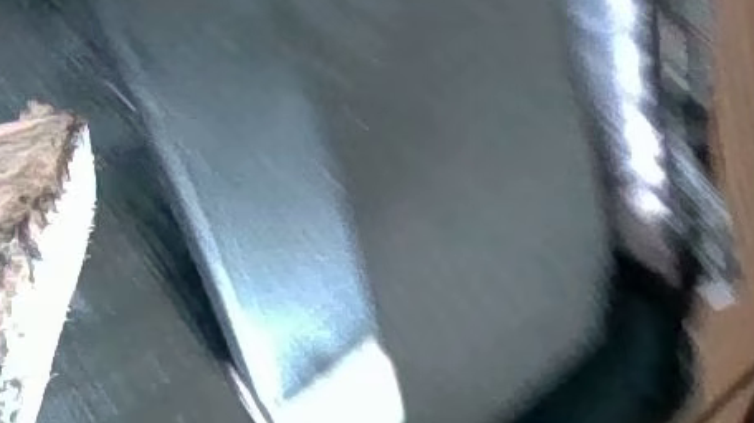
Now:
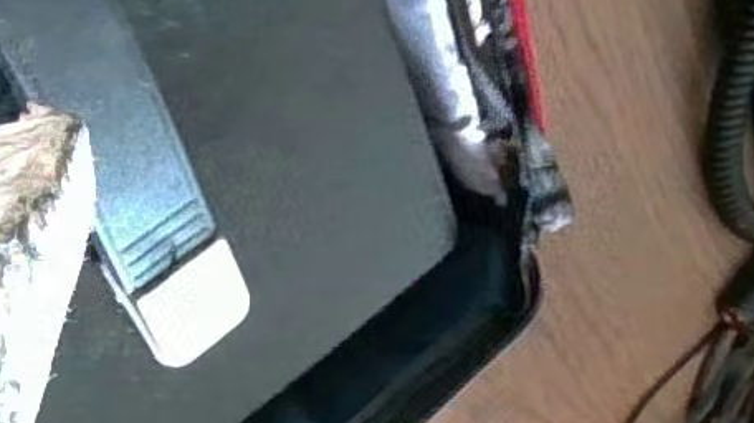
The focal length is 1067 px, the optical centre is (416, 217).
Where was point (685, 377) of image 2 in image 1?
[744, 398]
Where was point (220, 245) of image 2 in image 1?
[371, 344]
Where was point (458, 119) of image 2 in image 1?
[630, 181]
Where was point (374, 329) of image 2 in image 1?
[513, 418]
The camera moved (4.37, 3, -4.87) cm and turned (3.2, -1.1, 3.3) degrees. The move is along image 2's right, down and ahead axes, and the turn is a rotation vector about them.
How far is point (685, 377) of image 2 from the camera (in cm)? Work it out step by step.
Match in image 1: (744, 398)
Lens distortion: small
With the camera's turn undone = (744, 398) rotated by (-3.2, 1.1, -3.3) degrees = (782, 441)
Disparity in x = 782 − 685 = 97 px
Pixels from centre = 782 − 416 = 366 px
Depth = (focal length × move right − pixels from centre × move ahead) / disparity = (1067 × 4.37 − 366 × (-4.87)) / 97 = (4662.79 − (-1782.42)) / 97 = 6445.21 / 97 = 66.4 cm
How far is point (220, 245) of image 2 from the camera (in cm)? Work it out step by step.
Match in image 1: (371, 344)
Lens distortion: small
With the camera's turn undone = (371, 344) rotated by (-3.2, 1.1, -3.3) degrees = (400, 407)
Disparity in x = 400 − 220 = 180 px
Pixels from centre = 400 − 416 = -16 px
Depth = (focal length × move right − pixels from centre × move ahead) / disparity = (1067 × 4.37 − (-16) × (-4.87)) / 180 = (4662.79 − 77.92) / 180 = 4584.87 / 180 = 25.5 cm
